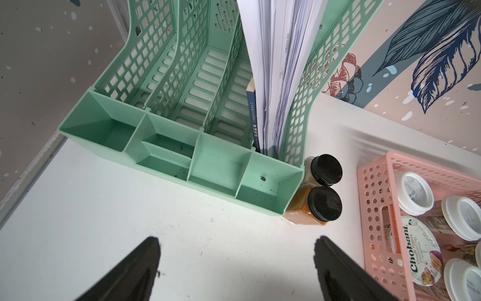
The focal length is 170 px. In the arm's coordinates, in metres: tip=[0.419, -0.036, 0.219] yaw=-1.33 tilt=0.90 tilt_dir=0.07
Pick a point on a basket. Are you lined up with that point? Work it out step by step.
Basket: at (151, 119)
Going straight down, the gripper lands at: (211, 231)
Offset right in the image ≈ -0.102 m
Offset up in the image ≈ 0.145 m
Image right, in the arm's axes = (cos(yaw), sin(yaw)) = (cos(-1.33), sin(-1.33)) = (0.238, -0.971)
Image up, in the arm's axes = (-sin(yaw), cos(yaw)) = (0.971, 0.238)
Move = offset right * image right + offset up * image up = -0.102 * (0.238, -0.971) + 0.145 * (0.971, 0.238) = (0.117, 0.134) m
New position = tip + move = (0.419, -0.036) + (0.117, 0.134) = (0.536, 0.098) m
Length of the move = sqrt(0.117^2 + 0.134^2) = 0.178 m
Lined up (within 0.02 m)? 0.178 >= 0.02, so no
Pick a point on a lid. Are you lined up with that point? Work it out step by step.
Lid: at (324, 203)
Going straight down, the gripper lands at: (211, 231)
Offset right in the image ≈ 0.140 m
Offset up in the image ≈ 0.034 m
Image right, in the arm's axes = (cos(yaw), sin(yaw)) = (cos(-1.33), sin(-1.33)) = (0.238, -0.971)
Image up, in the arm's axes = (-sin(yaw), cos(yaw)) = (0.971, 0.238)
Move = offset right * image right + offset up * image up = 0.140 * (0.238, -0.971) + 0.034 * (0.971, 0.238) = (0.066, -0.128) m
New position = tip + move = (0.419, -0.036) + (0.066, -0.128) = (0.485, -0.164) m
Length of the move = sqrt(0.066^2 + (-0.128)^2) = 0.144 m
Lined up (within 0.02 m)? 0.144 >= 0.02, so no
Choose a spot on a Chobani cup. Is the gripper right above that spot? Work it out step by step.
Chobani cup: at (421, 245)
Going straight down, the gripper lands at: (211, 231)
Offset right in the image ≈ 0.347 m
Offset up in the image ≈ -0.020 m
Image right, in the arm's axes = (cos(yaw), sin(yaw)) = (cos(-1.33), sin(-1.33)) = (0.238, -0.971)
Image up, in the arm's axes = (-sin(yaw), cos(yaw)) = (0.971, 0.238)
Move = offset right * image right + offset up * image up = 0.347 * (0.238, -0.971) + (-0.020) * (0.971, 0.238) = (0.063, -0.342) m
New position = tip + move = (0.419, -0.036) + (0.063, -0.342) = (0.482, -0.378) m
Length of the move = sqrt(0.063^2 + (-0.342)^2) = 0.348 m
Lined up (within 0.02 m)? 0.348 >= 0.02, so no
